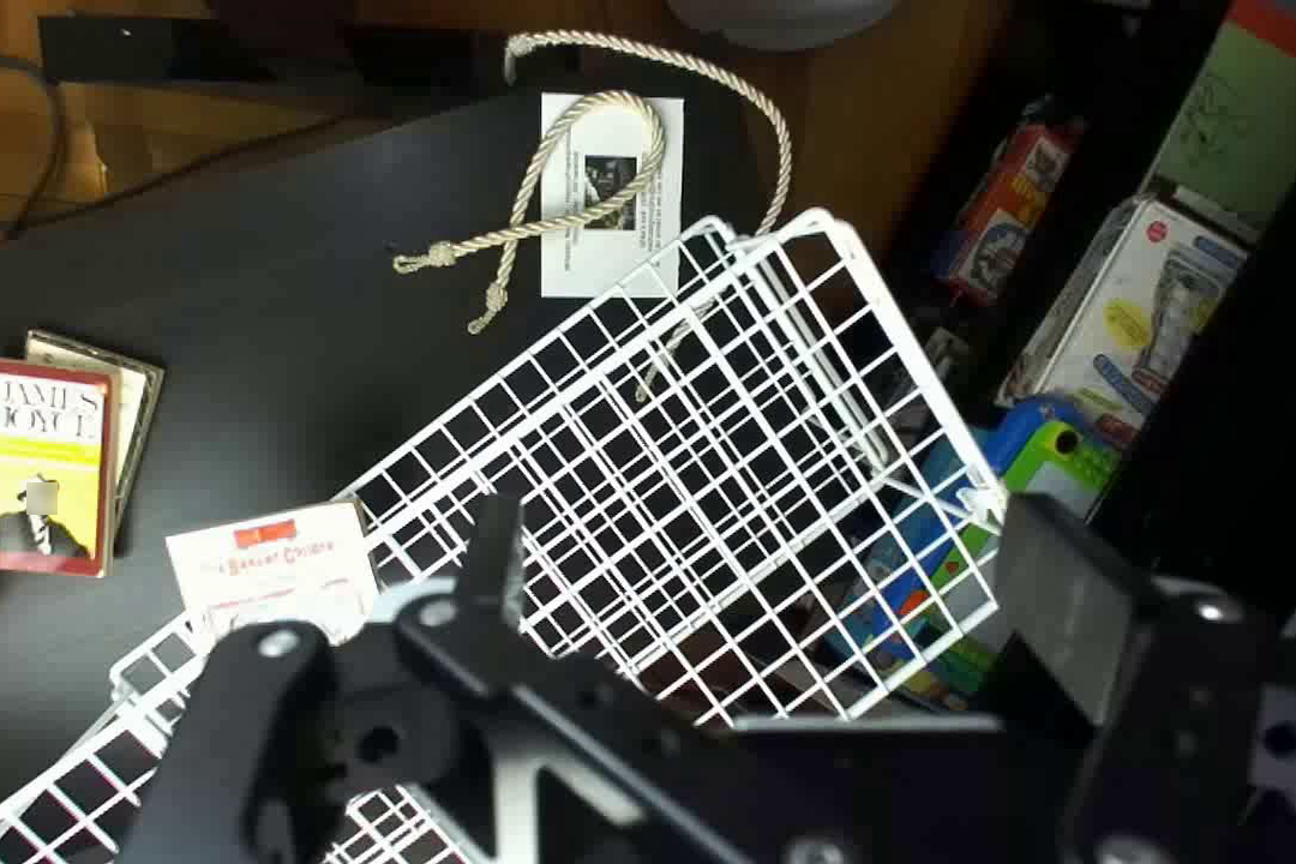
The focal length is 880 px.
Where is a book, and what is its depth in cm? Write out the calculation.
Pixel: (48, 409)
Edge pixels: (40, 571), (48, 366)
Span in the image = sqrt((48 - 40)^2 + (571 - 366)^2) = 205 px
Actual span ≈ 17.9 cm
Distance = focal length * actual span / span in the image = 880 * 17.9 / 205 = 76.8 cm
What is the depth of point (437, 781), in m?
0.11
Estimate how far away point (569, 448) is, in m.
0.85
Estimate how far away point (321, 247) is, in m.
0.78
